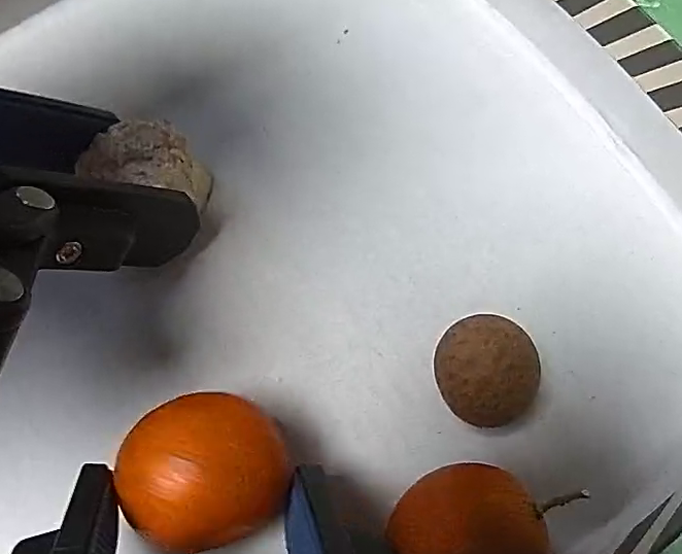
Prompt: What's the distance to the spot at (533, 193) from the camera position? Reply in plain English.
Response: Relative to the camera, the spot at (533, 193) sits at a depth of 16.0 cm.

Prompt: Between the spot at (485, 36) and the spot at (419, 496), which is at greater depth? Reply in plain English.
Response: Comparing the spot at (485, 36) with the spot at (419, 496), the object at greater depth is the spot at (485, 36).

Prompt: distance camera the spot at (559, 184)
Reply in plain English.
Response: The estimated depth of the spot at (559, 184) from the camera is 16.1 cm.

Prompt: When you look at this picture and think about how far things are from the camera, which would you say is nearer, the spot at (391, 99) or the spot at (526, 308)? Reply in plain English.
Response: Checking the spot at (391, 99) against the spot at (526, 308), the one with less depth is the spot at (526, 308).

